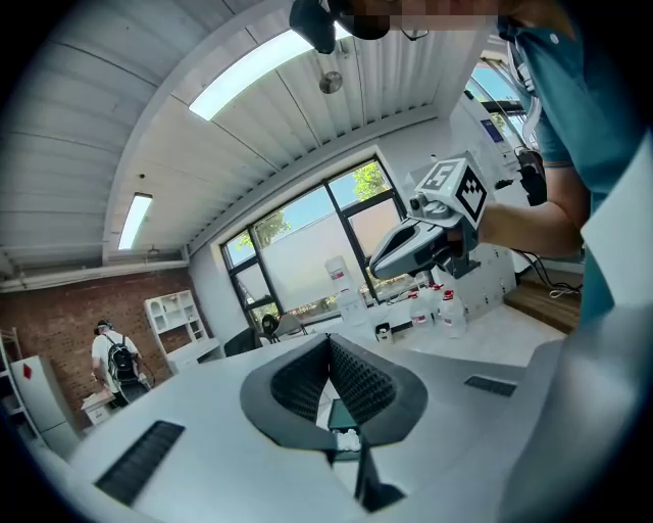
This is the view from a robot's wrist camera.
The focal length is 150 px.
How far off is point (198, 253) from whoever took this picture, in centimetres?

Estimated at 310 cm.

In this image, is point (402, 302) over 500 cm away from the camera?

no

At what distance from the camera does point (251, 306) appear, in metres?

That's 3.18 m.

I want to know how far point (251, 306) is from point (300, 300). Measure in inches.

48 in or so.

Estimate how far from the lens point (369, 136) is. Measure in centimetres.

Depth: 194 cm.

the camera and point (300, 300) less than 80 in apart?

no

